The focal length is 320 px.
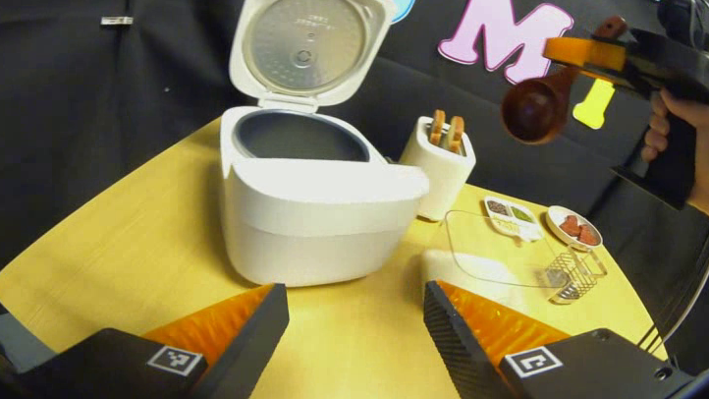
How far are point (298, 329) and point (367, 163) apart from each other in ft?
0.769

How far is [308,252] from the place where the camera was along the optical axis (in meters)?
0.315

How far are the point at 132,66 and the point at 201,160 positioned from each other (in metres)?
0.466

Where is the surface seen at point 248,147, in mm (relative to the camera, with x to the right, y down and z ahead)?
(-138, -73, 388)

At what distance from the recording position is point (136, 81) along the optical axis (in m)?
0.673

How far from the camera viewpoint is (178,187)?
473 mm

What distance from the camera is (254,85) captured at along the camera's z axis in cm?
45.3

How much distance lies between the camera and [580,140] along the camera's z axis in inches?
32.33

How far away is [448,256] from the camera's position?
492mm

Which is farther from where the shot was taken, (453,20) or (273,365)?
(453,20)

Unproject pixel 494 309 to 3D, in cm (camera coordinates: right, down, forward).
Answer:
(6.1, 5.8, 12.2)

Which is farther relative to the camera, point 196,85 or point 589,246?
point 196,85

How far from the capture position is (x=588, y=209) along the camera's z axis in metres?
0.955

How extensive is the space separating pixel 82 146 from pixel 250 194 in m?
0.766

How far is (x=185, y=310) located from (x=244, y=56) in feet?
1.335

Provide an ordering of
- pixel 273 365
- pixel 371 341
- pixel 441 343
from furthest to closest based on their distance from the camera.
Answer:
1. pixel 371 341
2. pixel 273 365
3. pixel 441 343

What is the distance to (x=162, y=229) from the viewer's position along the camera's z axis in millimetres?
388

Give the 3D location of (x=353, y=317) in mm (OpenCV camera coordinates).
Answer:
(-2, 175, 380)

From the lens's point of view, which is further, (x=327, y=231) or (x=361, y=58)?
(x=361, y=58)

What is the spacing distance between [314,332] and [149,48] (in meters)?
0.873

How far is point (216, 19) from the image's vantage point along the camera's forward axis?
24.79 inches

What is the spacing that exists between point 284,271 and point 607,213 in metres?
1.049

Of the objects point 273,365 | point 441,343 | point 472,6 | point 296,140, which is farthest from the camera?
point 472,6
